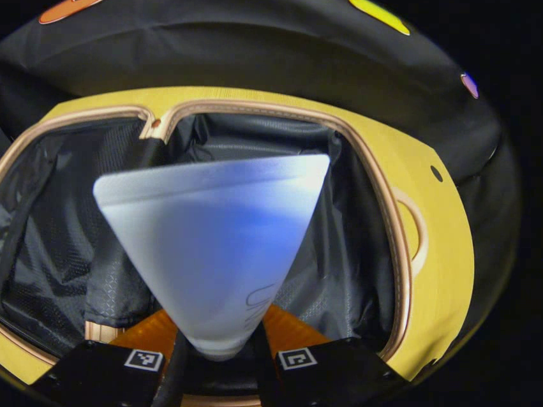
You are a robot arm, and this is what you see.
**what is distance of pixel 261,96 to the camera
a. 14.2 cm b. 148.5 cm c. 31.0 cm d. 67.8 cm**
c

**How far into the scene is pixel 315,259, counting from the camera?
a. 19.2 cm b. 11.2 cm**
a

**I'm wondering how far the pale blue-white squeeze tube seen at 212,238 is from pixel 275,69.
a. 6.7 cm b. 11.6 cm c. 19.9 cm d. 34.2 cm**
d

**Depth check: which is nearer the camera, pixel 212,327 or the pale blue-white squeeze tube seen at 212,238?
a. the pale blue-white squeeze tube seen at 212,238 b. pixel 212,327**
a

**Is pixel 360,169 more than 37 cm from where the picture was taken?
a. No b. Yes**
a

